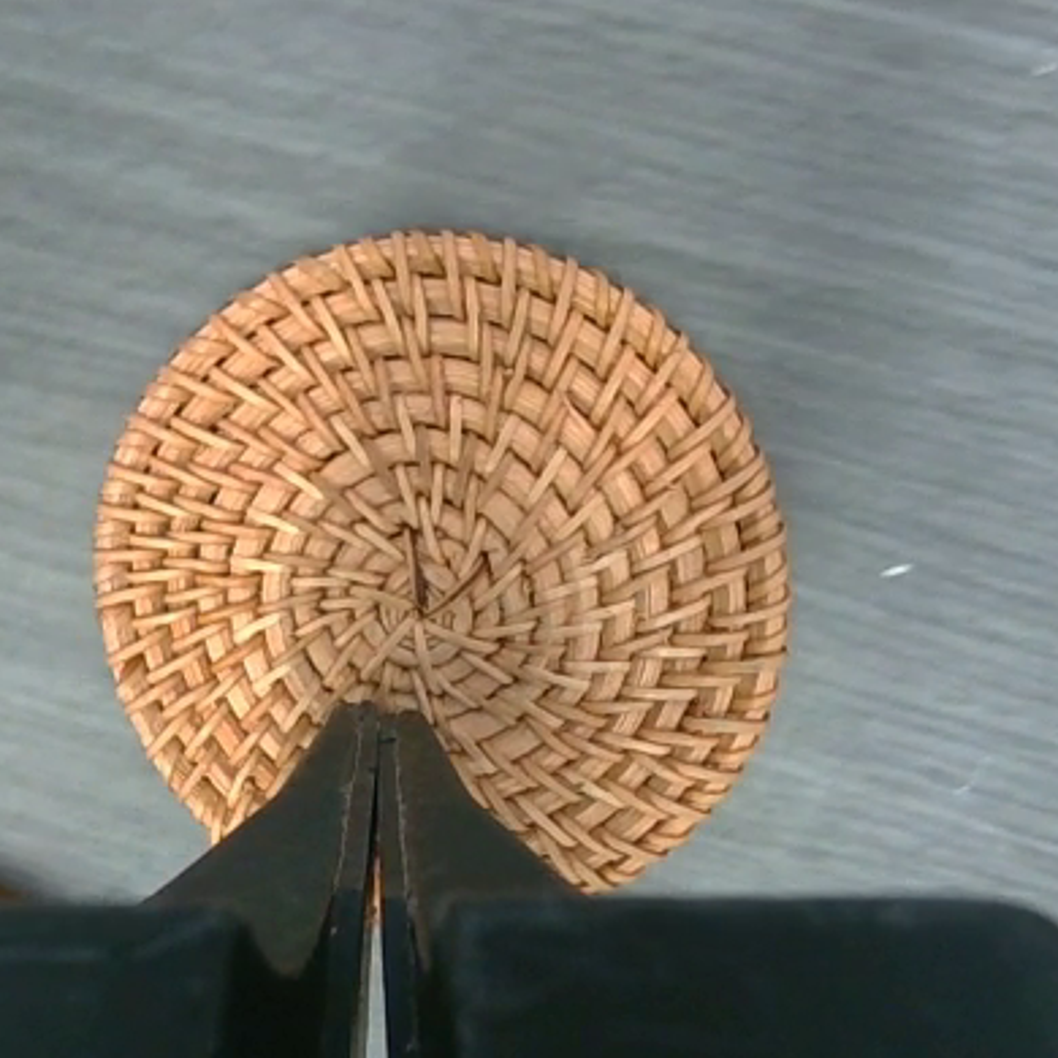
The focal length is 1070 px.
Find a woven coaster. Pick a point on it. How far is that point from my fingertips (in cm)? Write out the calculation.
Where the fingertips would meet: at (376, 731), depth ≈ 14.9 cm
Woven coaster: at (440, 481), depth ≈ 14.4 cm
Forward = object depth - fingertip depth = 14.4 - 14.9 = -0.5 cm
Right of the fingertips ≈ 0.9 cm
Down from the fingertips ≈ -3.4 cm
Straight-line distance = √(forward² + right² + down²) = √((-0.5)² + 0.9² + (-3.4)²) = 3.6 cm
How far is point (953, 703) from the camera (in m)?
0.147
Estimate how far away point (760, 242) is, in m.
0.139
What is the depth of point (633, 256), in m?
0.141
